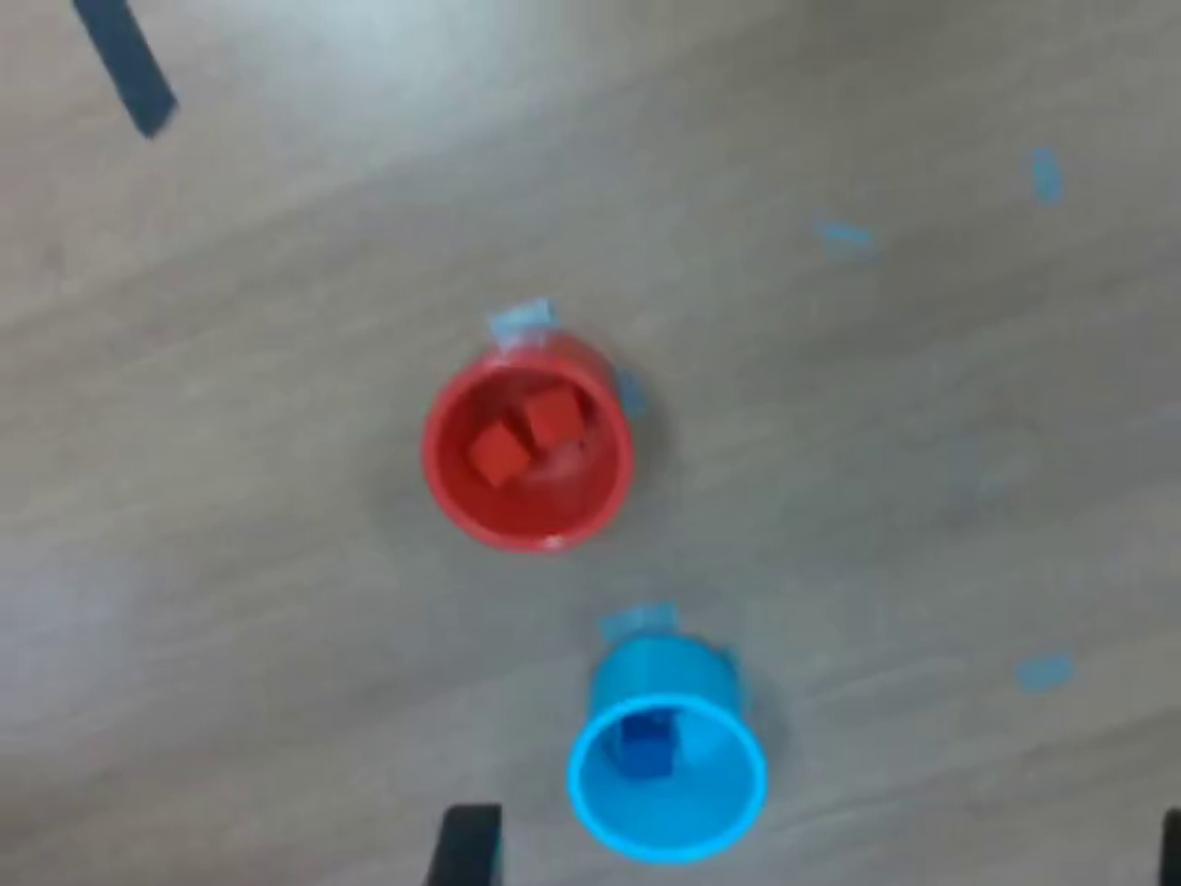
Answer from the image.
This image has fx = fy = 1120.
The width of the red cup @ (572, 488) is 9.4 centimetres.
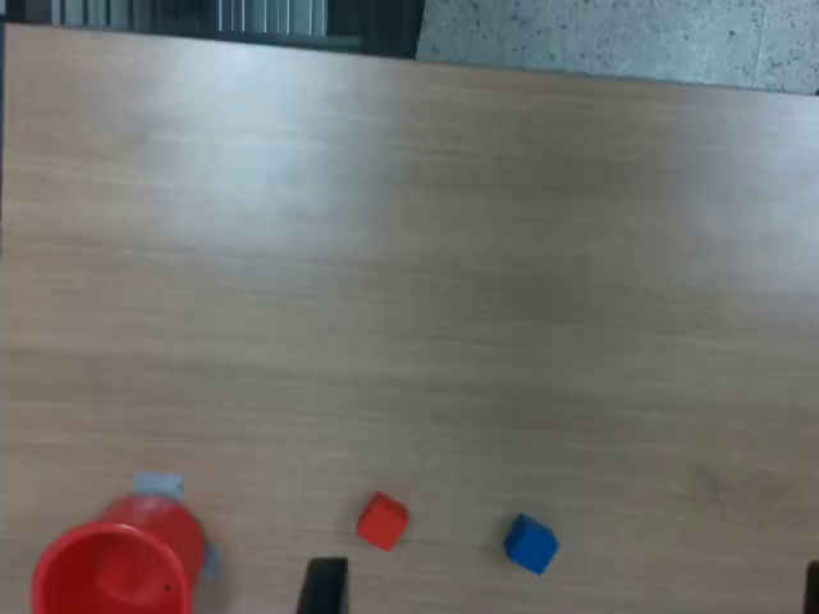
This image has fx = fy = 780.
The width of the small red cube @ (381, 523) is 2.9 centimetres.
